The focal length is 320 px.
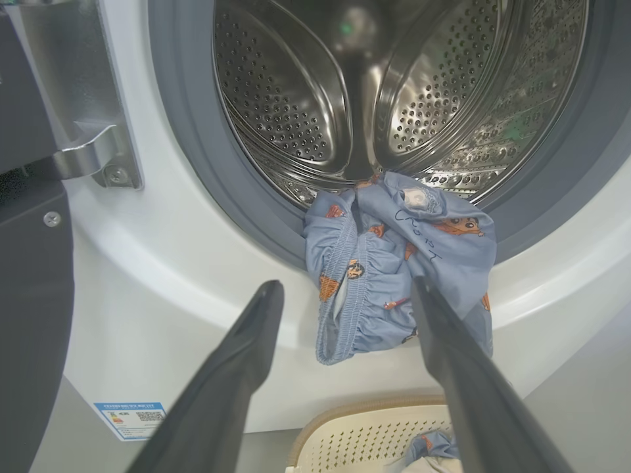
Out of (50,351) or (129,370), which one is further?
(129,370)

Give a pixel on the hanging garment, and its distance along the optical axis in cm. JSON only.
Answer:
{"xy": [396, 263], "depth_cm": 24.7}

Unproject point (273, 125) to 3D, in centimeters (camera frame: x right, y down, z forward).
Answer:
(-7.4, -19.8, 57.9)

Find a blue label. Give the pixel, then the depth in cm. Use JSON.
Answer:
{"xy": [129, 417], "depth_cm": 35.7}

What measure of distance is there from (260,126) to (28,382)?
1.600 ft

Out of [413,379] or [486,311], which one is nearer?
[486,311]

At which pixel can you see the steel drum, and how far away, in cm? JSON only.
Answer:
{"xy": [330, 86], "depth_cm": 52.3}

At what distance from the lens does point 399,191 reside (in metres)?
0.288

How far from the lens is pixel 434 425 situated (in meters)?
0.403

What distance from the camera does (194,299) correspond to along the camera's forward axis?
0.865 feet

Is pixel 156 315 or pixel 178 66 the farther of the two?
pixel 156 315

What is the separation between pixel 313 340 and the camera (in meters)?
0.314

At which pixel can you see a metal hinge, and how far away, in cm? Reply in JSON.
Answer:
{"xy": [87, 158], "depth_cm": 17.5}

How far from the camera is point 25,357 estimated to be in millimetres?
170

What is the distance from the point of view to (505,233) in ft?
0.900

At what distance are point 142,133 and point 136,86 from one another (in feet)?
0.085

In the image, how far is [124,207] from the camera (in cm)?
21.9

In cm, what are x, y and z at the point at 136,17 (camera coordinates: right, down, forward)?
(-8.4, -10.3, 15.5)

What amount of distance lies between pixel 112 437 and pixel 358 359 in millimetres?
329

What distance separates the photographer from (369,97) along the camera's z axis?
53.3 cm

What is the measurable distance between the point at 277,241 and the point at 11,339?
150 mm
